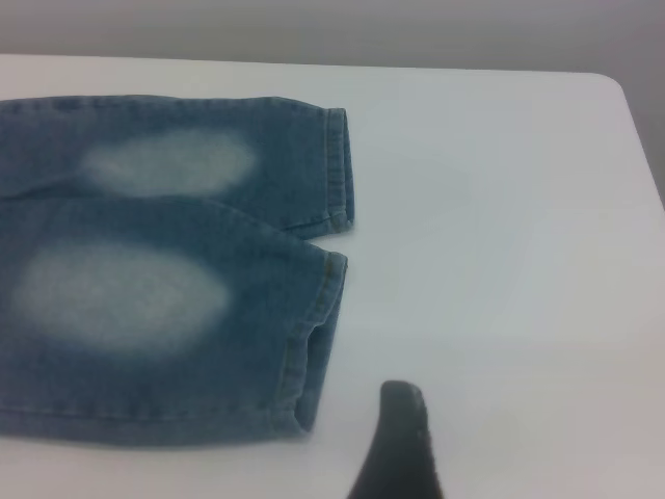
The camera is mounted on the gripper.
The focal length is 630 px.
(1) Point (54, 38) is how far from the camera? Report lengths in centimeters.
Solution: That's 82.1cm.
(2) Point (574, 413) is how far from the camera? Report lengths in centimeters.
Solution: That's 46.2cm.
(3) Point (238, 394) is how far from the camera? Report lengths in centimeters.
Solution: That's 45.3cm.
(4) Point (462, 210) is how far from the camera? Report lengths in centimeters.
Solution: That's 59.3cm.
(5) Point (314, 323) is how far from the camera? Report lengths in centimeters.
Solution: That's 49.9cm.
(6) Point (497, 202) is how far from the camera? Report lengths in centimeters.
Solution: That's 60.0cm.
